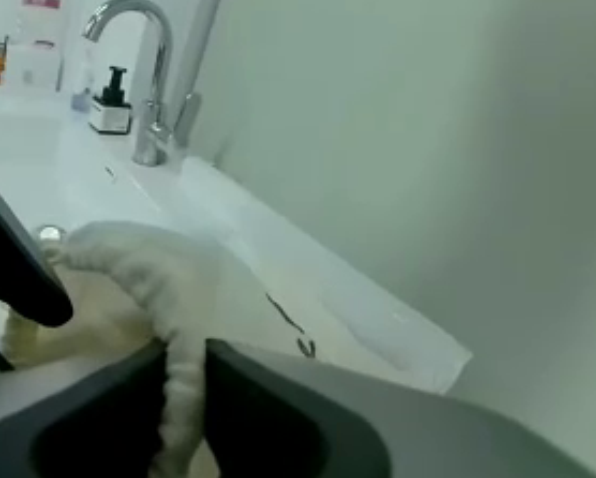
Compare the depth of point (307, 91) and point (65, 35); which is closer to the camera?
point (307, 91)
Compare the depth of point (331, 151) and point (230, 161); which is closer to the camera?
point (331, 151)
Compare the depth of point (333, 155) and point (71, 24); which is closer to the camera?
point (333, 155)
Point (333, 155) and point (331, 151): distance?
0.8 centimetres
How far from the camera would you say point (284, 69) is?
55.5 centimetres
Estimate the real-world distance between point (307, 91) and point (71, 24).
146.9 centimetres
